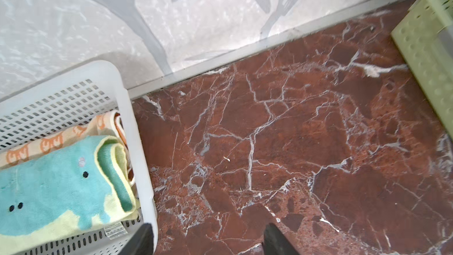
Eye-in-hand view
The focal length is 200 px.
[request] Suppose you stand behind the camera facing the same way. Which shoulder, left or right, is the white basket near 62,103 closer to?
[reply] left
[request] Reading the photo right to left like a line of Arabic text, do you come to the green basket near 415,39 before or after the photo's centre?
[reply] before
